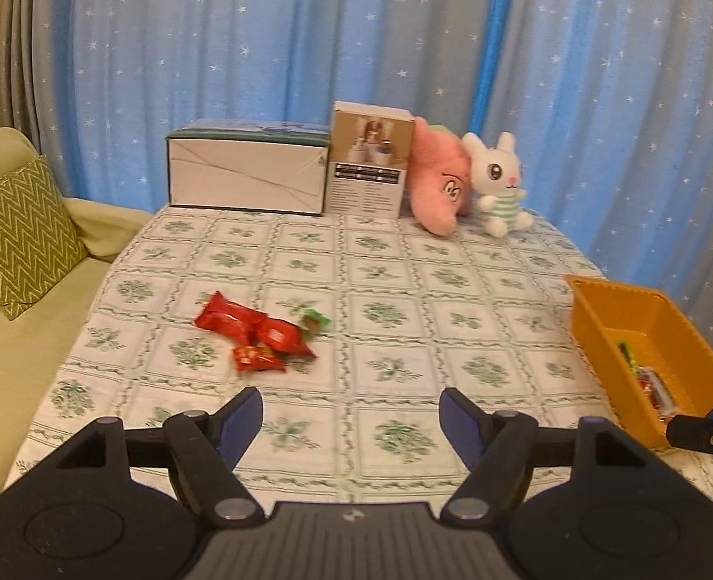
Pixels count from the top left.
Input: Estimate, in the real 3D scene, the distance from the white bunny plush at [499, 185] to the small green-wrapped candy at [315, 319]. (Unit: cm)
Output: It's about 43.5 cm.
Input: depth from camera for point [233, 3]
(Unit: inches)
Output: 29.9 in.
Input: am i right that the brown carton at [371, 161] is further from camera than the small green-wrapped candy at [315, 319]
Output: yes
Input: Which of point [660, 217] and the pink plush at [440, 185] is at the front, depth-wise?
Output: The pink plush at [440, 185], I think.
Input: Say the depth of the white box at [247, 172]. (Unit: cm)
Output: That's 62.3 cm.
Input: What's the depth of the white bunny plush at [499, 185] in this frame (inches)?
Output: Roughly 25.9 in from the viewpoint.
